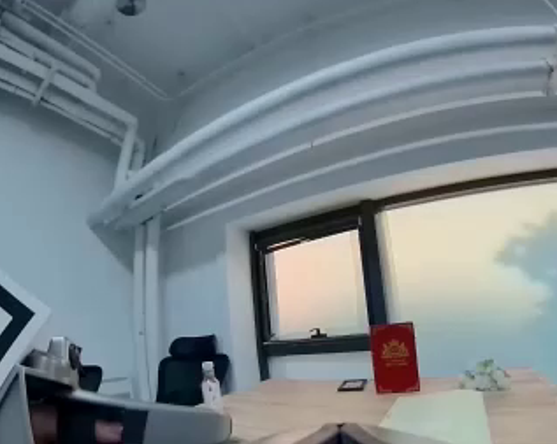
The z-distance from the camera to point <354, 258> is 1.7 m.
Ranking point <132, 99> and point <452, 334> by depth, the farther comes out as point <132, 99>.
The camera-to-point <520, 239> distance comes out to 1.2 m.
